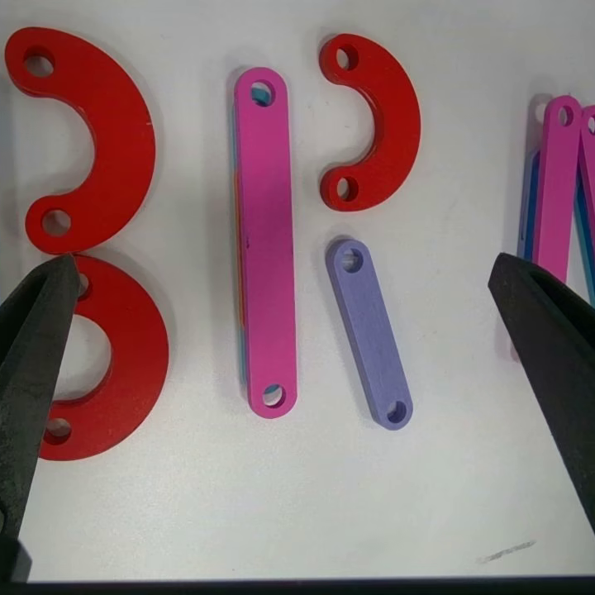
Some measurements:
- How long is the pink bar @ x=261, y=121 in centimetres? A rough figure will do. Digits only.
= 13
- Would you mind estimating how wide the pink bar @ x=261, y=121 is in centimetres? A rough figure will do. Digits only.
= 2
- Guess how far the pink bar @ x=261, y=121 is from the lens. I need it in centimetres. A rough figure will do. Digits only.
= 20
